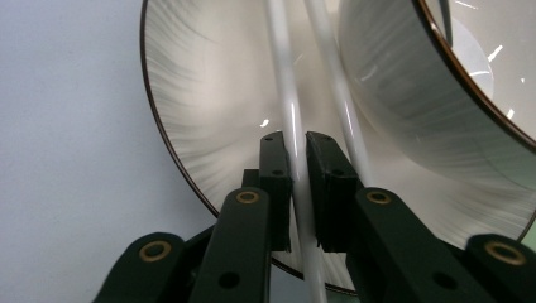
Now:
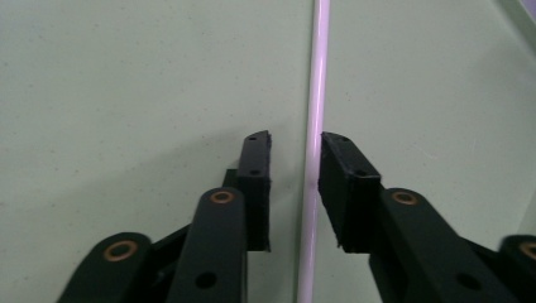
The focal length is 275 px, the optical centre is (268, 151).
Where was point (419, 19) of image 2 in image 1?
out of view
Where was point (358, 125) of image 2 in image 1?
out of view
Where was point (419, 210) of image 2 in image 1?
on the gripper
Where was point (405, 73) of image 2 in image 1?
out of view
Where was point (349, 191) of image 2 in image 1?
on the gripper
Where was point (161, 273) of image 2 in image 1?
on the gripper
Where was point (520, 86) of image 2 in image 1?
out of view
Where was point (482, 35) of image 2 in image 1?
out of view
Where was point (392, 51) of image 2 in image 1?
out of view
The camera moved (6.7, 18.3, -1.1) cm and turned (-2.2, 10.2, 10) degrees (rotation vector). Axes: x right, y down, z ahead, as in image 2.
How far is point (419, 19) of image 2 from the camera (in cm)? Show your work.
In image 1: out of view, so can't triangulate
Depth ≈ 17.8 cm
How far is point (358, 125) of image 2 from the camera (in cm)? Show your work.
In image 1: out of view, so can't triangulate
Depth ≈ 13.7 cm
